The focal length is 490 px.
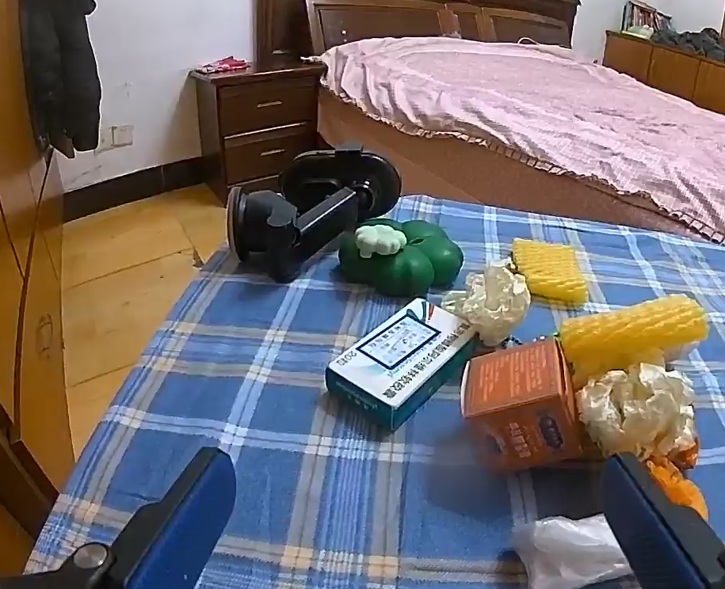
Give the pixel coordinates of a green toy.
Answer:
(403, 256)

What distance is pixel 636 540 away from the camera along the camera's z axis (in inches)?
3.04

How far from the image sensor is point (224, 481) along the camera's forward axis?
105 millimetres

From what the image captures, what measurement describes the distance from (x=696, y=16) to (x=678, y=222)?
3182 millimetres

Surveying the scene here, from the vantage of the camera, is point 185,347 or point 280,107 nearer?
point 185,347

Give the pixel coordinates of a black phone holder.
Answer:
(300, 216)

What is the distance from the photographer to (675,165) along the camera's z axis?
0.87 metres

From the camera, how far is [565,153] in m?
1.01

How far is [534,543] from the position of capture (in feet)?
0.55

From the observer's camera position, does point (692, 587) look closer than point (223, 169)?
Yes

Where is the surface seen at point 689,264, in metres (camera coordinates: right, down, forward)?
(0.330, -0.035, 0.415)

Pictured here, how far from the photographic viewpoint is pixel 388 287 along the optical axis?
0.35 meters

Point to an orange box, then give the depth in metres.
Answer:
(518, 406), 0.203 metres

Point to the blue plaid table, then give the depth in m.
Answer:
(348, 588), 0.180 m

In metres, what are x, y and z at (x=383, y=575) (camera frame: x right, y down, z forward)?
(0.006, 0.120, 0.184)

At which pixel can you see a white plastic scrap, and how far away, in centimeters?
[566, 556], 16.2 centimeters

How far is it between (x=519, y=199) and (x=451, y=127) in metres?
0.30

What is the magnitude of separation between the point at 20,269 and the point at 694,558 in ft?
3.22

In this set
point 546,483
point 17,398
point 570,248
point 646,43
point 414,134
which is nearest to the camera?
point 546,483

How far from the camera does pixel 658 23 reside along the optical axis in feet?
8.86

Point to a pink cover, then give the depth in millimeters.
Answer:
(585, 129), 1075 millimeters

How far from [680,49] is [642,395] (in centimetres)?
345.3

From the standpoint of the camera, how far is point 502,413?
0.21 m
